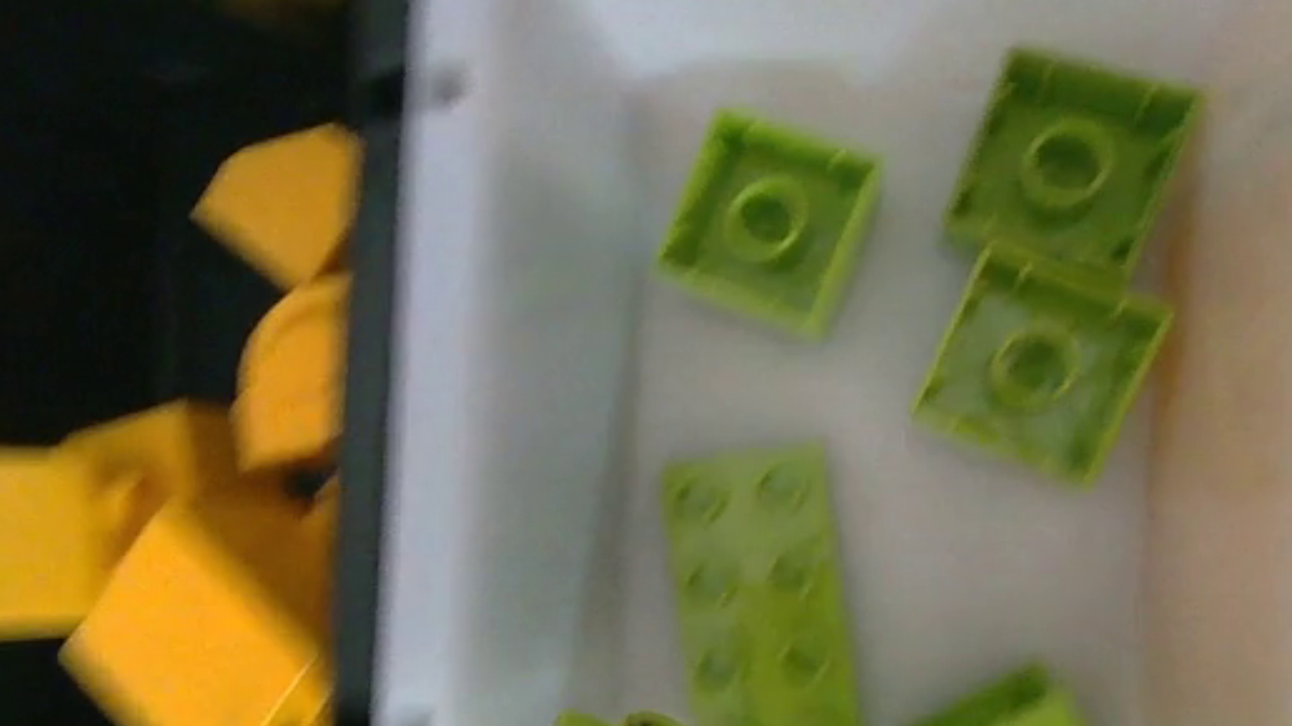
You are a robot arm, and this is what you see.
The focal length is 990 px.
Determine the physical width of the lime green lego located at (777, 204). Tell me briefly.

About 3.2 cm across.

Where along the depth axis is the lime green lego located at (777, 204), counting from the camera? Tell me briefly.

Estimated at 17.6 cm.

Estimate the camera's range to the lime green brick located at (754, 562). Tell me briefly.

The lime green brick located at (754, 562) sits about 18.7 cm away.

